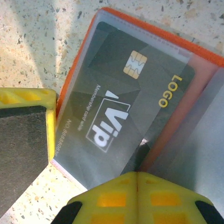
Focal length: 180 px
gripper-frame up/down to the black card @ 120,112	3.4 centimetres up
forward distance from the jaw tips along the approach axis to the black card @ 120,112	1.1 centimetres
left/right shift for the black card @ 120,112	0.8 centimetres left
